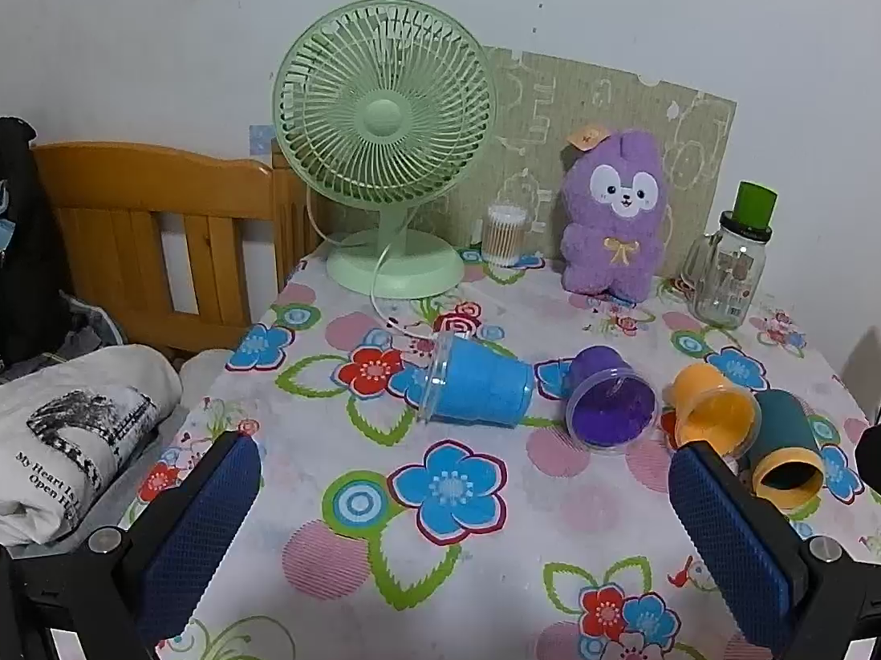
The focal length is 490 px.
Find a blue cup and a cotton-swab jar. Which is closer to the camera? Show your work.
Blue cup: pixel (472, 385), depth ≈ 37.0 cm
Cotton-swab jar: pixel (503, 222), depth ≈ 64.8 cm
Compare the depths: 37.0 < 64.8
Answer: blue cup
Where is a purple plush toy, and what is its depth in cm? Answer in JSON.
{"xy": [615, 189], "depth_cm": 58.9}
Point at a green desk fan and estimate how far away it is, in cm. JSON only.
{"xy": [383, 95], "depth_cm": 41.9}
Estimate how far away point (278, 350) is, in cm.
45.4
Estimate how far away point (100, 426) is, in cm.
42.3
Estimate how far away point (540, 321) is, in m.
0.560
